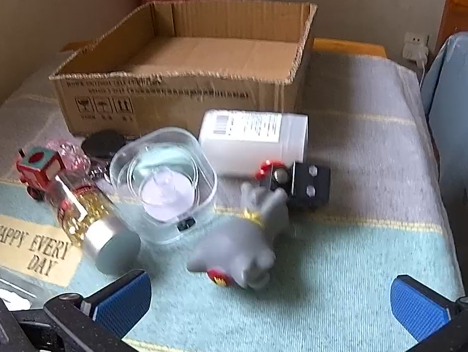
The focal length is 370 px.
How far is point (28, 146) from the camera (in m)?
0.361
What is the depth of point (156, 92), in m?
0.322
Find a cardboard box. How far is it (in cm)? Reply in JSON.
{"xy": [174, 61], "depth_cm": 46.4}
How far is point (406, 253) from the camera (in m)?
0.274
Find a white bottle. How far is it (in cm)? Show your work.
Pixel: (238, 142)
Edges: (199, 141), (305, 147)
Size in the image = sqrt((305 - 199)^2 + (147 - 141)^2) = 106 px
True size: about 8.2 cm
Distance = focal length * true size / size in the image = 370 * 8.2 / 106 = 28.6 cm
